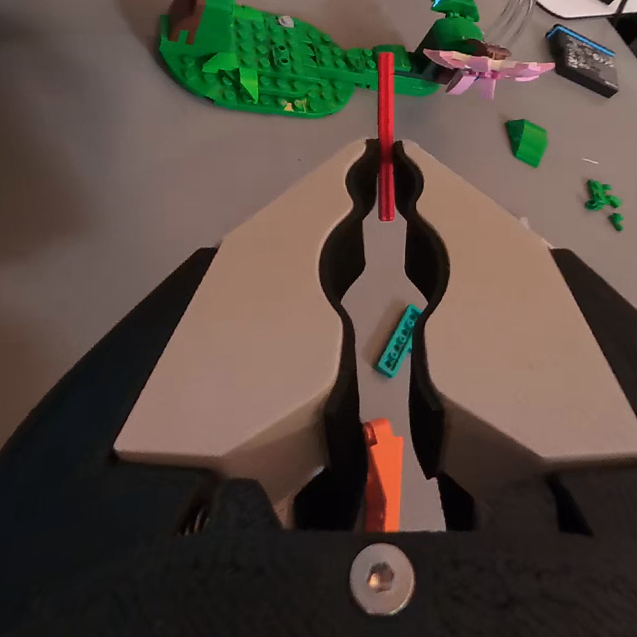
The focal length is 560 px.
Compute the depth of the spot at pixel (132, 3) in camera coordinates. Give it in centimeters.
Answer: ~23.8 cm
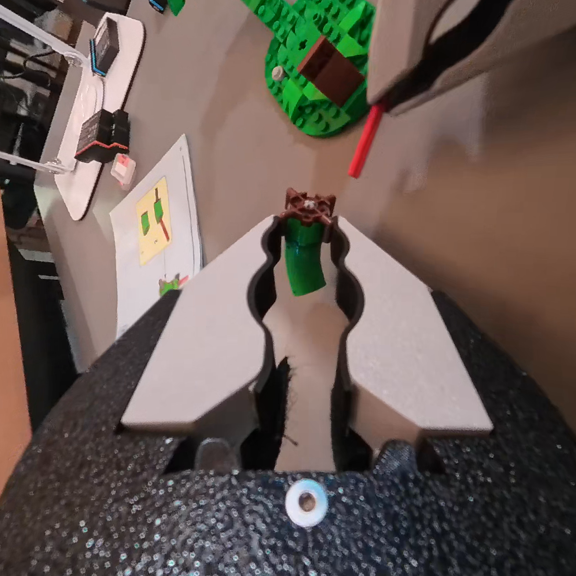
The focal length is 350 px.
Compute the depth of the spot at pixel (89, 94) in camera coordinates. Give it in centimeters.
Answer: ~40.5 cm
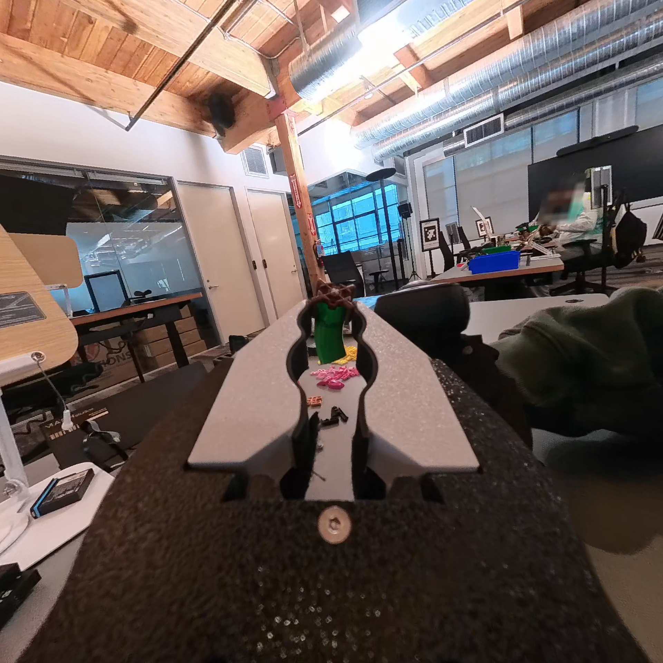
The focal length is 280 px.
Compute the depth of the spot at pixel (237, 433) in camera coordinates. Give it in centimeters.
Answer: ~7.0 cm
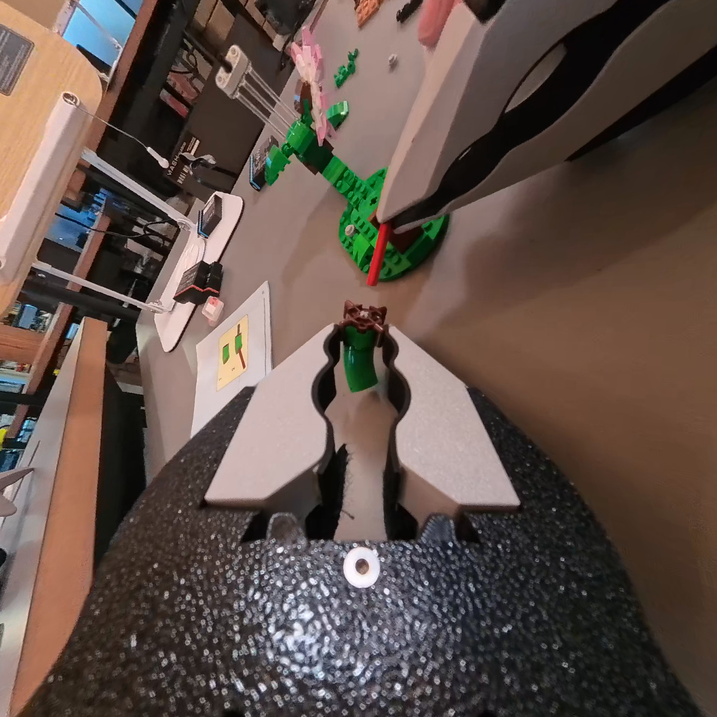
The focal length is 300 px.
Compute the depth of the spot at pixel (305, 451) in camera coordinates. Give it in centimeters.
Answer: ~7.4 cm
